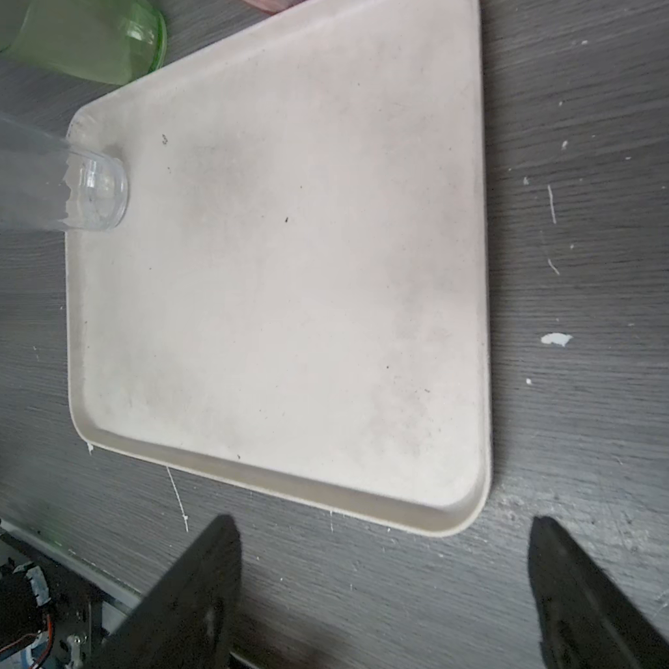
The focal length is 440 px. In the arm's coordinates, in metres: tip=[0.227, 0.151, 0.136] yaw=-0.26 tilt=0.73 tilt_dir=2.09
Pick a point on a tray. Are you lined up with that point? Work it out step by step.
Tray: pixel (279, 342)
Where the gripper would land if lowered straight down: (541, 414)
Error right in the picture ≈ -0.159 m
Error up in the picture ≈ 0.024 m
Picture right, in the arm's axes = (cos(yaw), sin(yaw)) = (cos(-0.26), sin(-0.26)) = (0.966, -0.257)
Picture up, in the arm's axes = (-sin(yaw), cos(yaw)) = (0.257, 0.966)
Move = error right × picture right + error up × picture up = -0.159 × (0.966, -0.257) + 0.024 × (0.257, 0.966) = (-0.147, 0.064) m
Target = tip + move = (0.227, 0.151) + (-0.147, 0.064) = (0.080, 0.215) m
Length of the move = √((-0.147)² + 0.064²) = 0.160 m
Lined up (within 0.02 m)? 0.160 ≥ 0.02, so no
